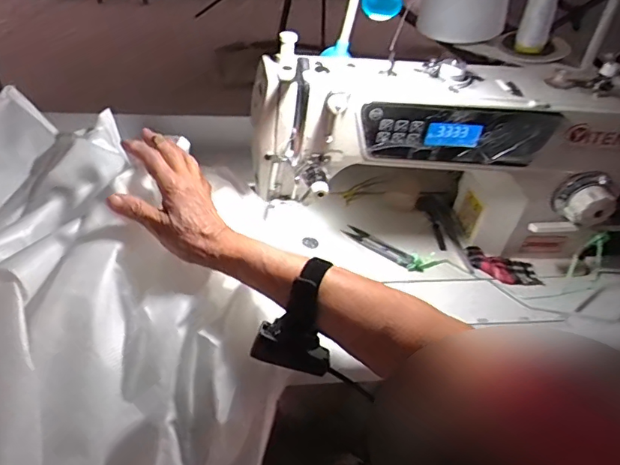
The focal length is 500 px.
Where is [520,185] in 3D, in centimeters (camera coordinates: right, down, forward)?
(22.7, -5.1, 55.9)

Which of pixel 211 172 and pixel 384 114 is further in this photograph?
pixel 211 172

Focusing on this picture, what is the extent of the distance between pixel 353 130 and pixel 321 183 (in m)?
0.061

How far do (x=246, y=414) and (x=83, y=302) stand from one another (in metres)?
0.183

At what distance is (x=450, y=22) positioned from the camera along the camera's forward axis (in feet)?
2.642

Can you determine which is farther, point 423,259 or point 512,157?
point 423,259

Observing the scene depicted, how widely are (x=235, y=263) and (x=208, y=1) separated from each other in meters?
2.127

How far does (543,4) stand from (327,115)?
0.361m

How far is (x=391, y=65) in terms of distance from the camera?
0.499 meters

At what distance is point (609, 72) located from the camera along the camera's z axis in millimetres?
516

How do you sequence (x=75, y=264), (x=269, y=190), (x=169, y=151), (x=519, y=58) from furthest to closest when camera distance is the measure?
1. (x=519, y=58)
2. (x=269, y=190)
3. (x=169, y=151)
4. (x=75, y=264)

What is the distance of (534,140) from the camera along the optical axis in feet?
1.708

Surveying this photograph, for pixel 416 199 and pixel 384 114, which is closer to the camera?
pixel 384 114

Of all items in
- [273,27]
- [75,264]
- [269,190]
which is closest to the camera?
[75,264]

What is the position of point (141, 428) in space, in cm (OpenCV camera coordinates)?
(-14.6, 16.9, 42.7)

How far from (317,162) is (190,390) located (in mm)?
255

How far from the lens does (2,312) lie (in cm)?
38.6

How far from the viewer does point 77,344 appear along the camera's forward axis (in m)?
0.408

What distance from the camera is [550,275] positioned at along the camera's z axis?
631mm

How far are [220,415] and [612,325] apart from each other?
446 millimetres

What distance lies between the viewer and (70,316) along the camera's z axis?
41.6 centimetres

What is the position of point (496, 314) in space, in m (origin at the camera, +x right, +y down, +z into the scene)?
(0.209, 0.092, 0.579)

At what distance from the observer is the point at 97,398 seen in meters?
0.408
